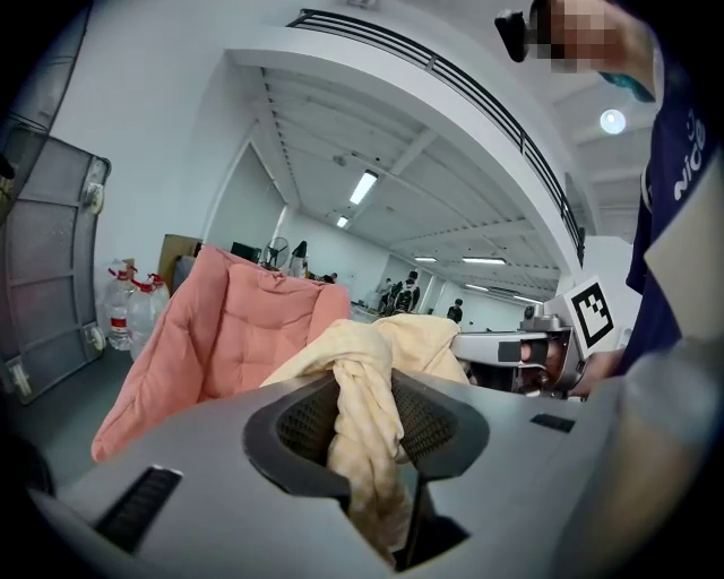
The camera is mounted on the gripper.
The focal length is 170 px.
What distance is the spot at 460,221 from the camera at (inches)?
The spot at 460,221 sits about 113.3 inches away.
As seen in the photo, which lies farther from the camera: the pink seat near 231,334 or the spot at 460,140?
Farther: the spot at 460,140
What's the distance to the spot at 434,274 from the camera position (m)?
Roughly 5.188 metres from the viewpoint.
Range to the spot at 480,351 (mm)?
Roughly 139 millimetres from the viewpoint.
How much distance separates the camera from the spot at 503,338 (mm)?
The depth is 127 millimetres.
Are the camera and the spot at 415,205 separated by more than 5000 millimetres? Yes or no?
No
